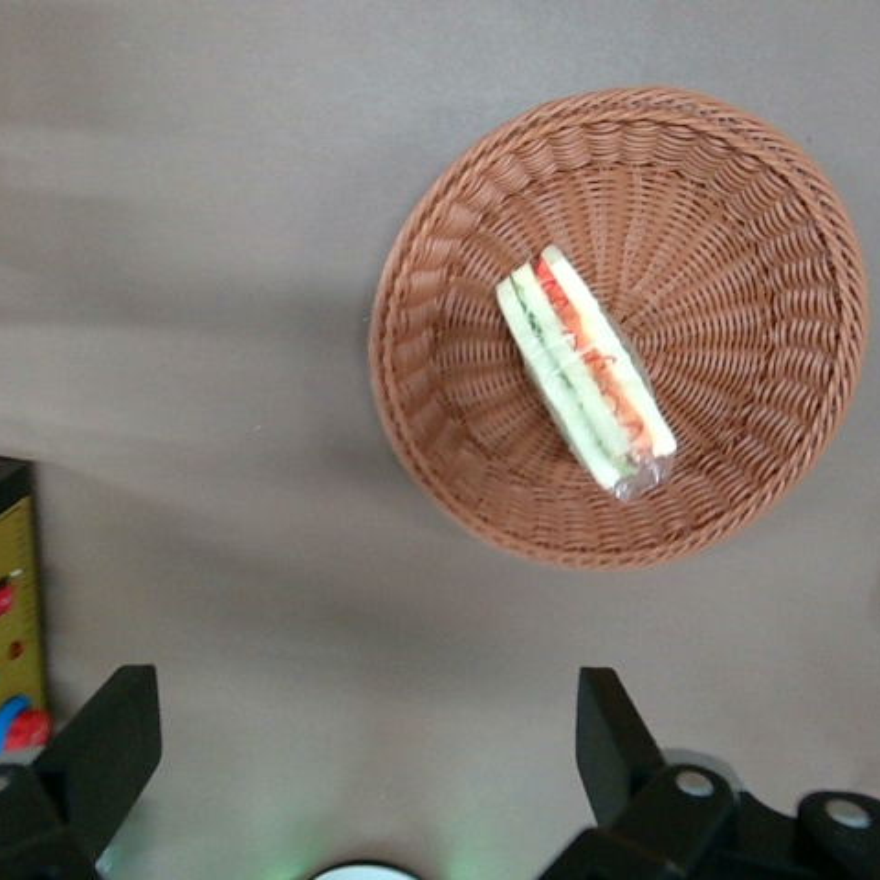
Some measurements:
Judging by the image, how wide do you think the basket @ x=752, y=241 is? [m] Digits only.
0.289
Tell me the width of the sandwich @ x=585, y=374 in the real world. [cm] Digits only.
5.2
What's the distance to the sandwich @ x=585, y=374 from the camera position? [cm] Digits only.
39.8
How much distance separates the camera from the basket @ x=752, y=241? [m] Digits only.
0.443
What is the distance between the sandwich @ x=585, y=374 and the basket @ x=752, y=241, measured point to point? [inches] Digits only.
6.0
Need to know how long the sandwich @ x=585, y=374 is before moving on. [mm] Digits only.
153
